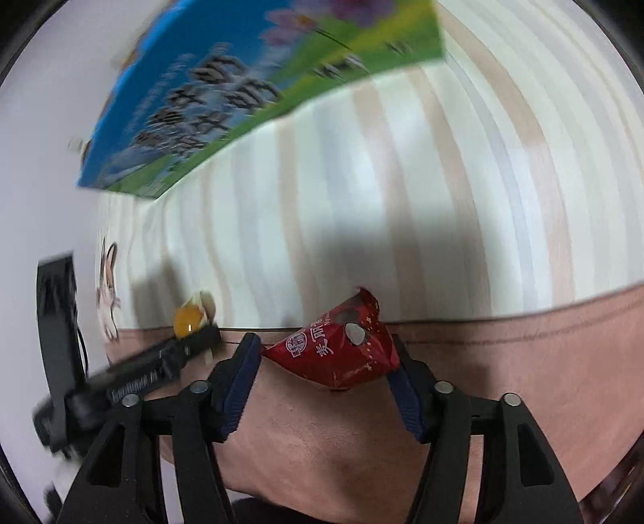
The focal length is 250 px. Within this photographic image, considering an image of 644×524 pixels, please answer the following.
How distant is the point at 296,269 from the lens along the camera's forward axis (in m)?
0.156

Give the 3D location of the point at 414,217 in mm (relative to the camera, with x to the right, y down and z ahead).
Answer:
(48, -28, 119)

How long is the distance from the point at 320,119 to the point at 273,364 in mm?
173

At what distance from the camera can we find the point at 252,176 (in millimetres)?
169

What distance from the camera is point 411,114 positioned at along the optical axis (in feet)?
0.369

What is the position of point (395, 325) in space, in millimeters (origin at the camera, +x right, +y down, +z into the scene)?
(41, 29, 129)

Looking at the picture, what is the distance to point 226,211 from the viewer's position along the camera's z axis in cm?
18.1

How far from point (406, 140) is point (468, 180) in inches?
1.59

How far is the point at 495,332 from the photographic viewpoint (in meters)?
0.104

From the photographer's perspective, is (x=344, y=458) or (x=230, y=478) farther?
(x=230, y=478)

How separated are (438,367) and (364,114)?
15.2 centimetres

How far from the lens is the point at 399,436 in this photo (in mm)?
131

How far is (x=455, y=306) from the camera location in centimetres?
11.2

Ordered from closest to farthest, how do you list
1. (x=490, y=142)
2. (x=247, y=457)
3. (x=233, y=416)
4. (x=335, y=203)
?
(x=233, y=416) → (x=490, y=142) → (x=335, y=203) → (x=247, y=457)

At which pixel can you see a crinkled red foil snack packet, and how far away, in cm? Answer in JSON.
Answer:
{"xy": [334, 355], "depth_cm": 8.8}

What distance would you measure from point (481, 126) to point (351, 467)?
0.778 feet

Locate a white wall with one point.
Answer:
(40, 161)

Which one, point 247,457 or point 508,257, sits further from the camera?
point 247,457

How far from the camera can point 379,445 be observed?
0.136 meters
